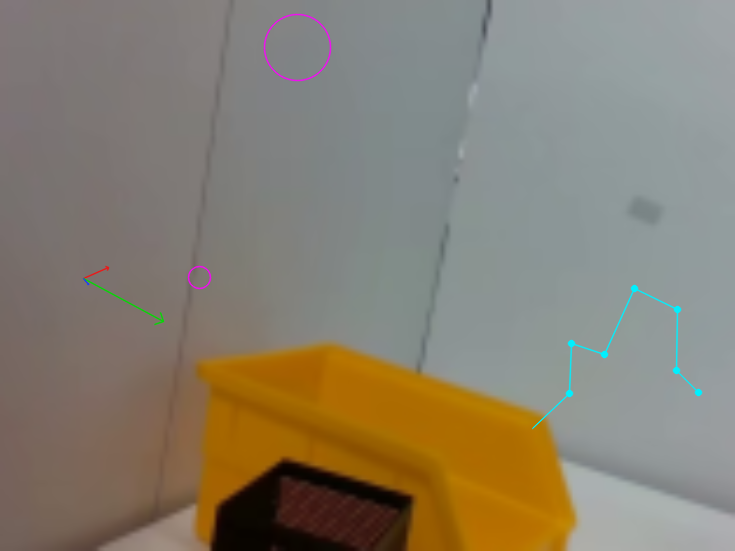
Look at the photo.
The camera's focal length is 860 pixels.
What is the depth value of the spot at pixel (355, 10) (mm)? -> Around 690 mm.
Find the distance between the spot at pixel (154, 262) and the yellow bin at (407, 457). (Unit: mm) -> Around 206 mm, point to point.
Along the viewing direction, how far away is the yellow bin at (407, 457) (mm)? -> About 461 mm from the camera.
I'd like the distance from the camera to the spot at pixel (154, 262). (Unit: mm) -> The depth is 545 mm.
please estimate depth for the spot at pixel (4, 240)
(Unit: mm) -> It's roughly 442 mm from the lens.
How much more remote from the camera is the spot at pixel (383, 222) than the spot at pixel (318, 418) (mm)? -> The spot at pixel (383, 222) is 314 mm farther back.
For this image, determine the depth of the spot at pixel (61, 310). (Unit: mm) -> Approximately 485 mm.
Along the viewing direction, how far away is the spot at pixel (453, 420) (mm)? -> Maybe 595 mm.
